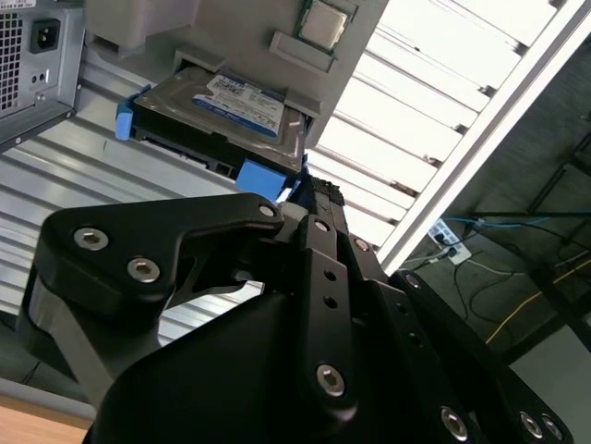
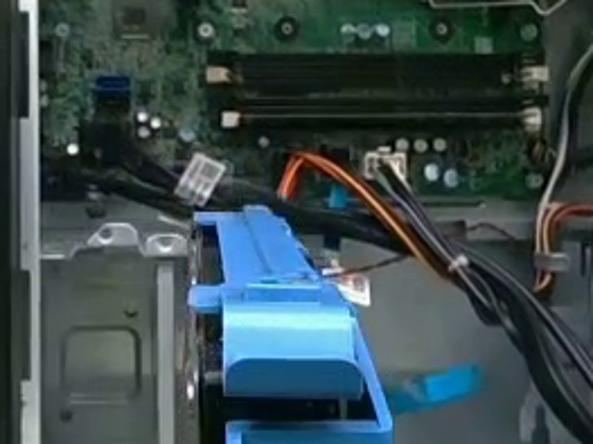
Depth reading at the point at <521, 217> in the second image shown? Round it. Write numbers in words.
Forty-five centimetres.
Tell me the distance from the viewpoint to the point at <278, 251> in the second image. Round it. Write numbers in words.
Fifteen centimetres.
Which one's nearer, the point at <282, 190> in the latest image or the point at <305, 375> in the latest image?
The point at <305, 375> in the latest image.
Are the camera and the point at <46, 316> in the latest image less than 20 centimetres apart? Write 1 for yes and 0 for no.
0
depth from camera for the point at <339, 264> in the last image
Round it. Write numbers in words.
Thirty-eight centimetres.
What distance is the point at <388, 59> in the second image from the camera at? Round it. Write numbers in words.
Forty-two centimetres.
